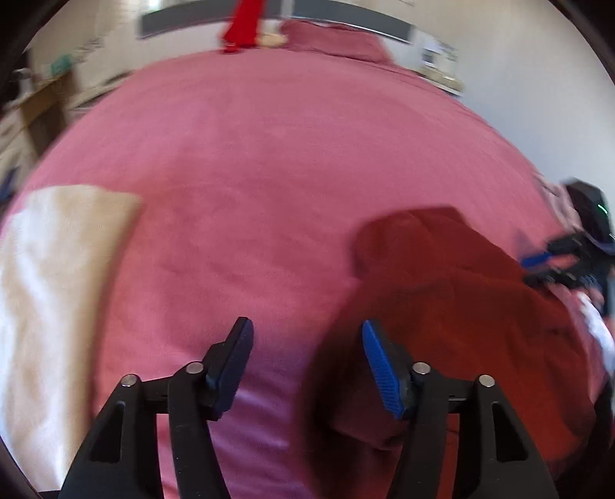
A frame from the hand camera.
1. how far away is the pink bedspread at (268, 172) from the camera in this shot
24.2 cm from the camera.
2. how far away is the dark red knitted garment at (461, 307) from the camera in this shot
16.5 cm from the camera.
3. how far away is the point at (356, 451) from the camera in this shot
10.7 cm from the camera.
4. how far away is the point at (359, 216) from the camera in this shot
22.5 cm from the camera.
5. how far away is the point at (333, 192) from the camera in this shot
23.9 cm from the camera.
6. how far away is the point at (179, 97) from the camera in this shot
36.4 cm from the camera.
